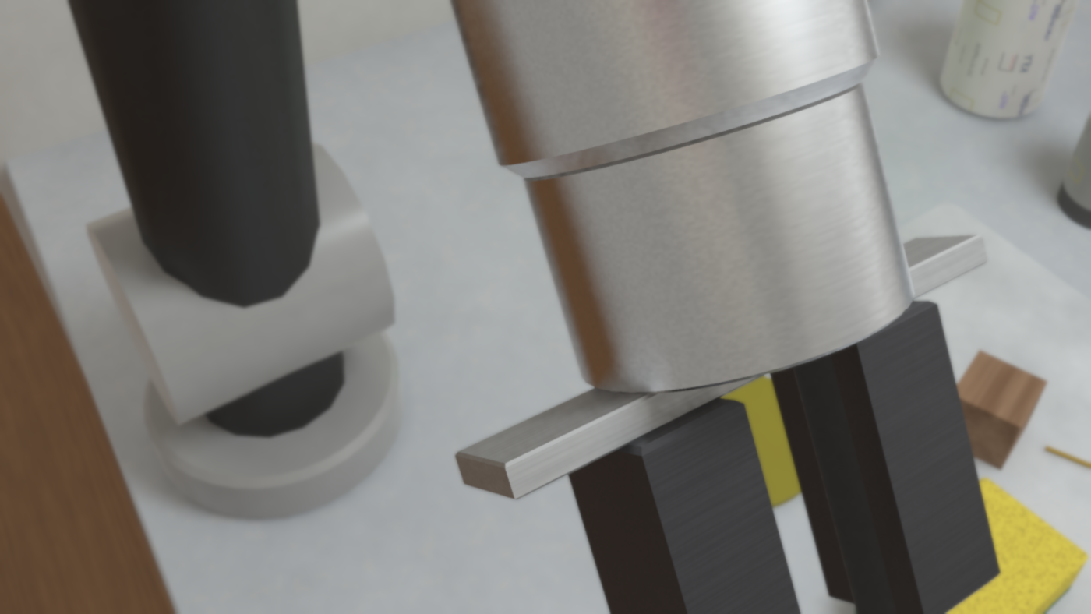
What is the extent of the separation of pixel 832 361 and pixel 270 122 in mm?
310

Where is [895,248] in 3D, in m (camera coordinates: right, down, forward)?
(0.056, -0.009, 0.191)

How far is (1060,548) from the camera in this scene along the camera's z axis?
1.900 ft

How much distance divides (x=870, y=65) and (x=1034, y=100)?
2.435 feet

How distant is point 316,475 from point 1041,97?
588 mm

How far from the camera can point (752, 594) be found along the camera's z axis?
19.4 cm

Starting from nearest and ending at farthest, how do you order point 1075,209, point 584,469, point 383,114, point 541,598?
point 584,469 < point 541,598 < point 1075,209 < point 383,114

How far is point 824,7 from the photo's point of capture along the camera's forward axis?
6.86 inches

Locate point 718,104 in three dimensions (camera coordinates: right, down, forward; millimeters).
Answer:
(25, -29, 169)

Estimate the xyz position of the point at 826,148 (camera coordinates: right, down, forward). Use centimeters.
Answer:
(4.2, -2.4, 17.9)

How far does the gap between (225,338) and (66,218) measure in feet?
1.038

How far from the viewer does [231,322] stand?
0.548 meters

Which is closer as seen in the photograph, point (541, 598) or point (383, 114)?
point (541, 598)

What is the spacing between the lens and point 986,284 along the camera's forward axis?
0.748 m

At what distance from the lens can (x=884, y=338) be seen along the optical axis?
210 mm

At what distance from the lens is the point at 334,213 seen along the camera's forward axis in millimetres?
568

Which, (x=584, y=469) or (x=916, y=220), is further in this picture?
(x=916, y=220)

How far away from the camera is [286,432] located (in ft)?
2.071

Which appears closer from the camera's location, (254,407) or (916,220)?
(254,407)

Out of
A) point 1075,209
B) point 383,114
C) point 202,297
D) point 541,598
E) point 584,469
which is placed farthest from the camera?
point 383,114

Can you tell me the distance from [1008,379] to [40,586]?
4.415 feet

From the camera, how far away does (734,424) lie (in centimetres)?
19.2

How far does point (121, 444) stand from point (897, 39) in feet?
2.128
